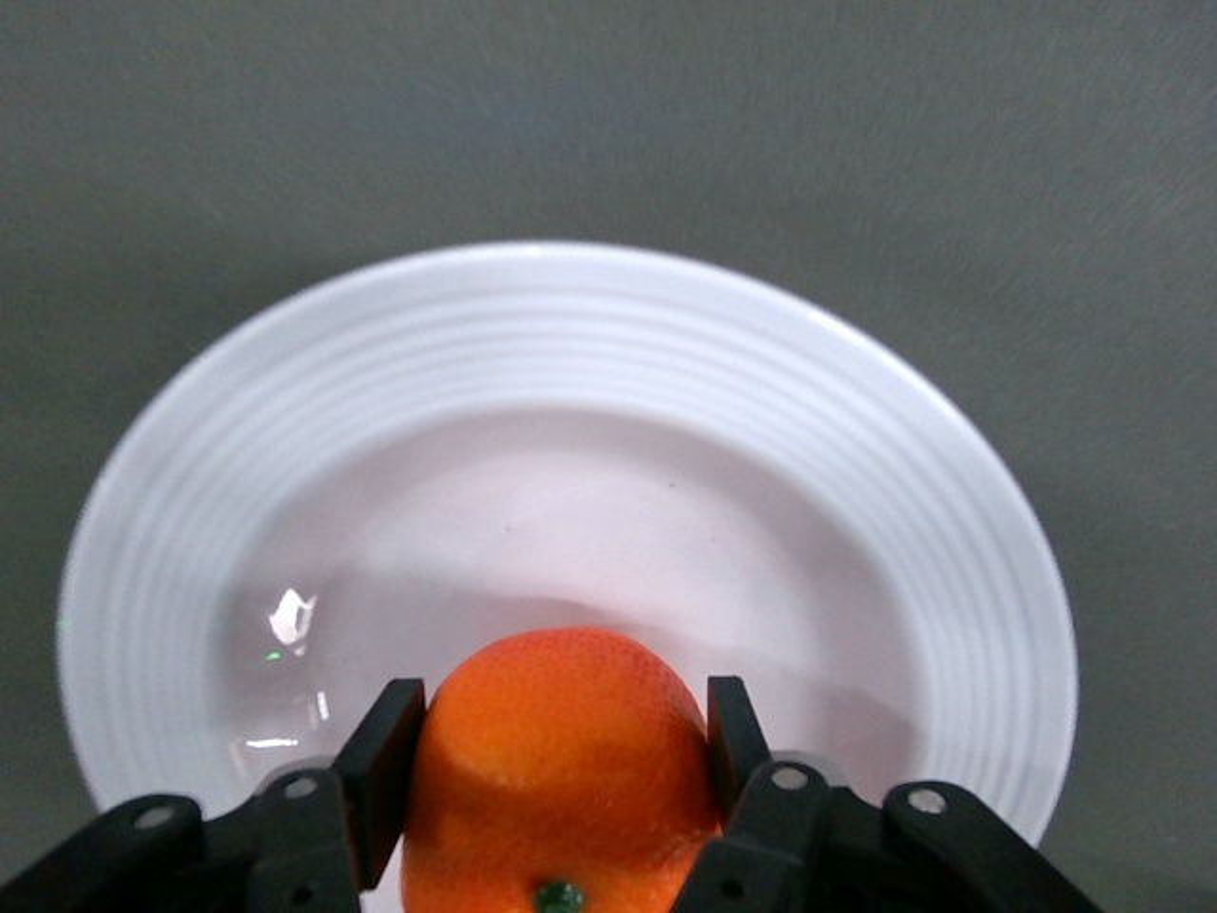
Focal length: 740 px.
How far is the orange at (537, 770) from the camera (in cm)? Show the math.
Actual size ≈ 5.3 cm
Opposite edges: (415, 770), (706, 770)
Apparent size = 706 - 415 = 291 px
Depth = focal length * actual size / apparent size = 740 * 5.3 / 291 = 13.5 cm
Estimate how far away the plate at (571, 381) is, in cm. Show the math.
Actual size ≈ 19.9 cm
Opposite edges: (80, 519), (1051, 551)
Apparent size = sqrt((1051 - 80)^2 + (551 - 519)^2) = 972 px
Depth = focal length * actual size / apparent size = 740 * 19.9 / 972 = 15.2 cm
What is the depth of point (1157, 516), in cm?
17.6
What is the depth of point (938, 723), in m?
0.17
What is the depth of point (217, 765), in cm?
17.5
